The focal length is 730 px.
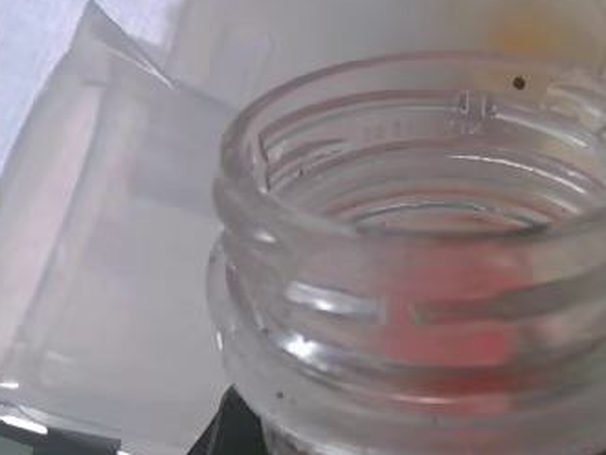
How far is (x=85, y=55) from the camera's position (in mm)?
340

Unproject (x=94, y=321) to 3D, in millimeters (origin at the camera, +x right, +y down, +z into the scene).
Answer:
(-85, 39, 303)

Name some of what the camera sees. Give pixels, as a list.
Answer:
- juice bottle [450, 406]

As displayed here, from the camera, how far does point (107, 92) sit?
0.333 metres

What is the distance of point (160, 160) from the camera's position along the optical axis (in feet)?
1.062

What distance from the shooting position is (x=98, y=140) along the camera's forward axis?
317mm

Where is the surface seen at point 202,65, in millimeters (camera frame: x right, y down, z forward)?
(-53, -87, 406)

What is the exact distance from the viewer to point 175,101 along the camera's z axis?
349 mm

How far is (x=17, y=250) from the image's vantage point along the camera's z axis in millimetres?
300

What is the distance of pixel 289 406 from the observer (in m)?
0.061

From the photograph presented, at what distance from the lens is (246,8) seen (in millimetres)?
385
